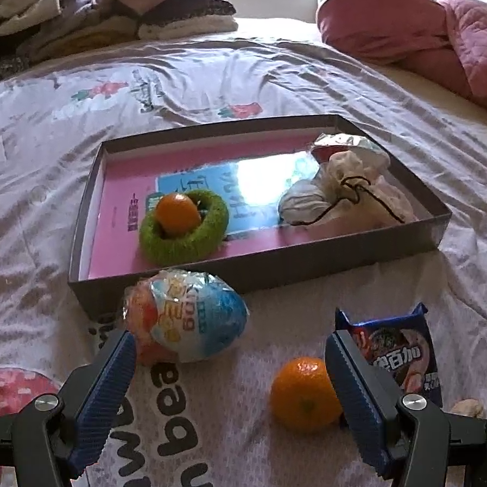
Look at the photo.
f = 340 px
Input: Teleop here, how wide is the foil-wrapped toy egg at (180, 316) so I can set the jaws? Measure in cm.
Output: 6.8 cm
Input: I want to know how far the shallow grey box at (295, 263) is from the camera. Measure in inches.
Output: 9.0 in
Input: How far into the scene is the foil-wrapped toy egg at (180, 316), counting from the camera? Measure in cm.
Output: 16.9 cm
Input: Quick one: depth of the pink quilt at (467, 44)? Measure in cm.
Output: 57.2 cm
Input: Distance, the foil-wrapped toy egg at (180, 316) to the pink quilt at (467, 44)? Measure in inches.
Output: 35.9 in
